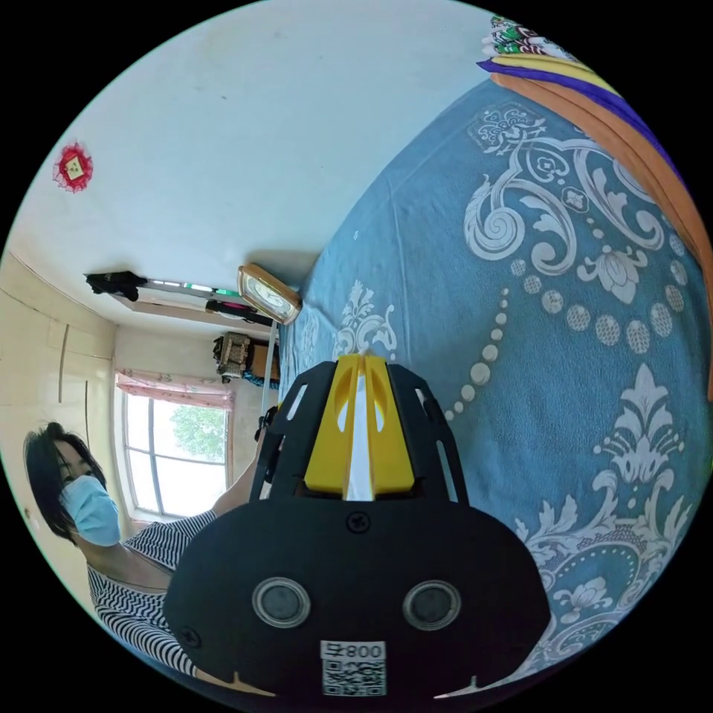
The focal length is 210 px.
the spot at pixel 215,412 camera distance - 325 centimeters
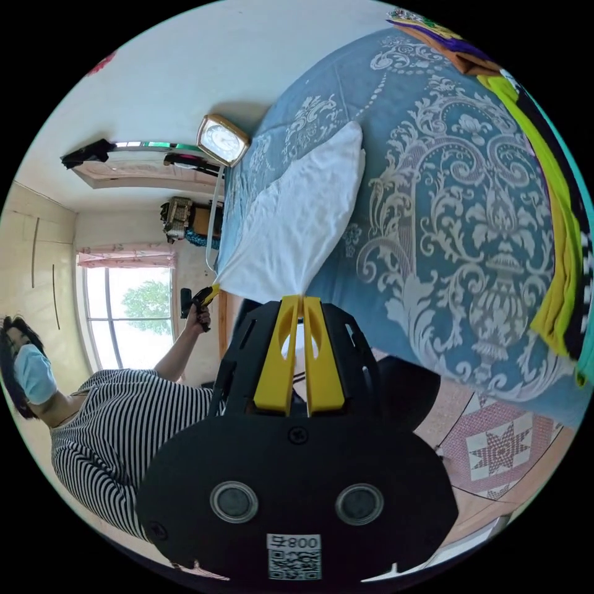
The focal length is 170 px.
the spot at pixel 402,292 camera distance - 23 centimeters
